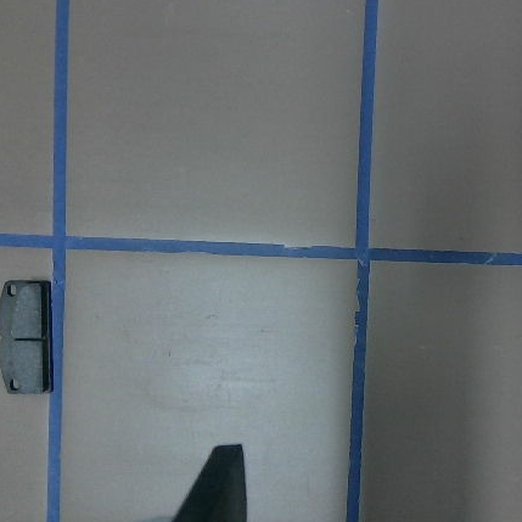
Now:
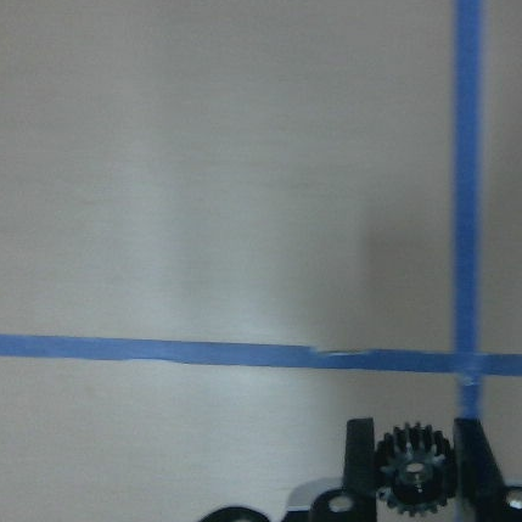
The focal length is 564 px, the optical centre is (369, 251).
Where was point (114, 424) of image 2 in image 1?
[174, 293]
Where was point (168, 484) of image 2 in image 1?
[201, 331]
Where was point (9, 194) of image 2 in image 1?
[134, 165]
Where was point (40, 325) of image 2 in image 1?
[140, 235]
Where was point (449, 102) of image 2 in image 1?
[353, 124]
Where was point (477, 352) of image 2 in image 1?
[371, 249]
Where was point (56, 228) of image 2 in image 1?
[156, 182]
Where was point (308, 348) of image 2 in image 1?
[283, 247]
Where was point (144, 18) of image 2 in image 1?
[211, 83]
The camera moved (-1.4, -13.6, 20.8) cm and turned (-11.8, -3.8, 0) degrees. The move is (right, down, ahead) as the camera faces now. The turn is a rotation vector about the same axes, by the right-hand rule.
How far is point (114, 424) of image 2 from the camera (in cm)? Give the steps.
Match in image 1: (174, 293)
Lens distortion: small
Corrected for the turn = (174, 293) rotated by (11.8, 3.8, 0) degrees = (214, 177)
Parallax in y = 177 - 424 = -247 px
Pixels from centre = 177 - 251 = -74 px
Depth = (focal length * move down - pixels from centre * move ahead) / parallax = (564 * (-13.6) - (-74) * 20.8) / (-247) = (-7670.4 - (-1539.2)) / (-247) = -6131.2 / (-247) = 24.8 cm
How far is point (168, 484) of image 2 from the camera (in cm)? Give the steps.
Match in image 1: (201, 331)
Lens distortion: small
Corrected for the turn = (201, 331) rotated by (11.8, 3.8, 0) degrees = (242, 214)
Parallax in y = 214 - 484 = -270 px
Pixels from centre = 214 - 251 = -37 px
Depth = (focal length * move down - pixels from centre * move ahead) / parallax = (564 * (-13.6) - (-37) * 20.8) / (-270) = (-7670.4 - (-769.6)) / (-270) = -6900.8 / (-270) = 25.6 cm
